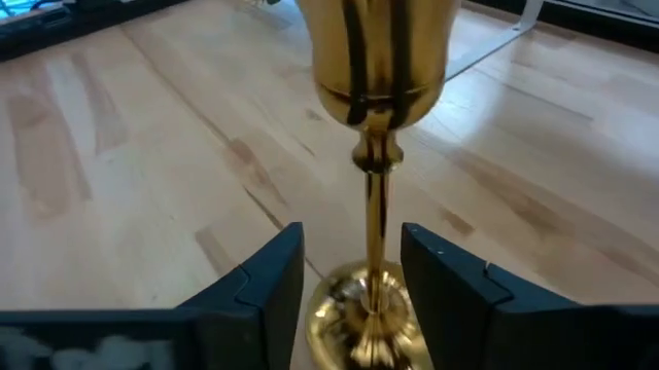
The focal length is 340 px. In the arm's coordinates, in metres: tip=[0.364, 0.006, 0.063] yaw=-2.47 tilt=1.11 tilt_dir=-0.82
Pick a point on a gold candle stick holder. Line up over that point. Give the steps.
Gold candle stick holder: at (378, 37)
Going straight down, the gripper lands at: (360, 239)
Error right in the picture ~ 0.008 m
Error up in the picture ~ 0.001 m
Picture right, in the arm's axes = (cos(yaw), sin(yaw)) = (cos(-2.47), sin(-2.47)) = (-0.783, -0.622)
Picture up, in the arm's axes = (-sin(yaw), cos(yaw)) = (0.622, -0.783)
Move = error right * picture right + error up * picture up = 0.008 * (-0.783, -0.622) + 0.001 * (0.622, -0.783) = (-0.006, -0.006) m
Goal = tip + move = (0.364, 0.006) + (-0.006, -0.006) = (0.358, 0.000) m
Distance to move = sqrt((-0.006)**2 + (-0.006)**2) = 0.008 m
Lined up before moving (within 0.02 m)? 0.008 < 0.02, so yes
